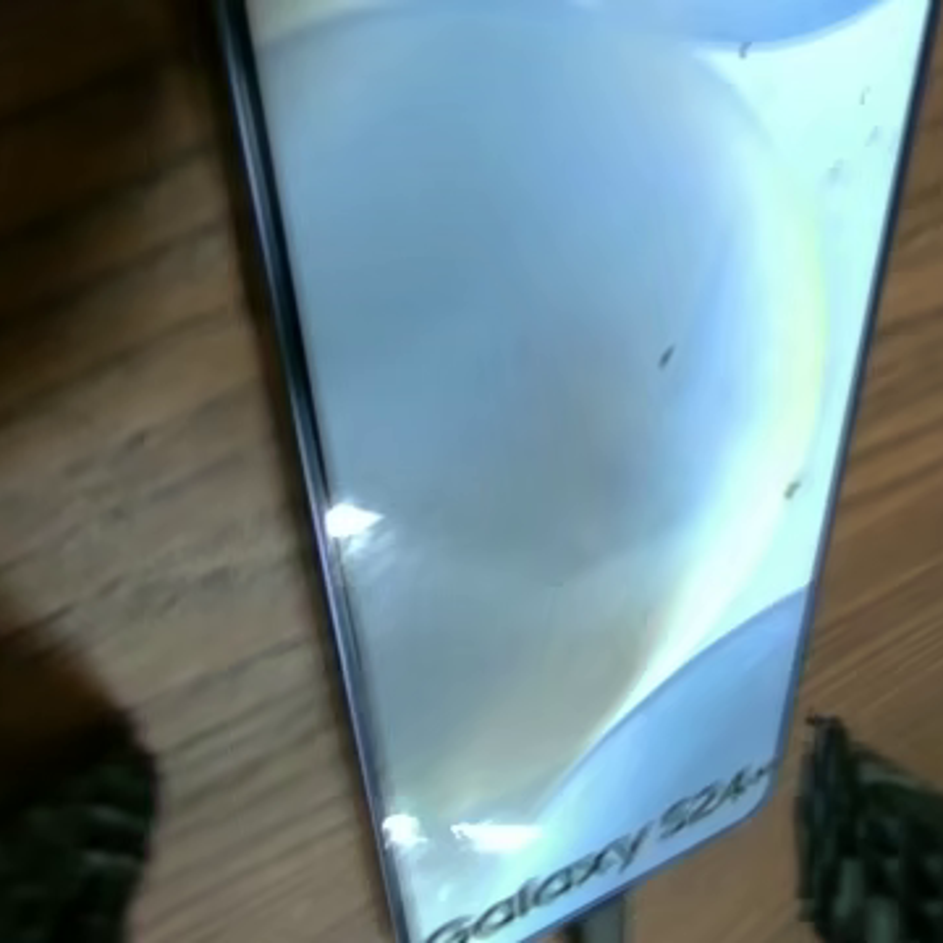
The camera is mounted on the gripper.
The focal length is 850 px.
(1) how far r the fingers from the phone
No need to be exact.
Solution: 0.06 m
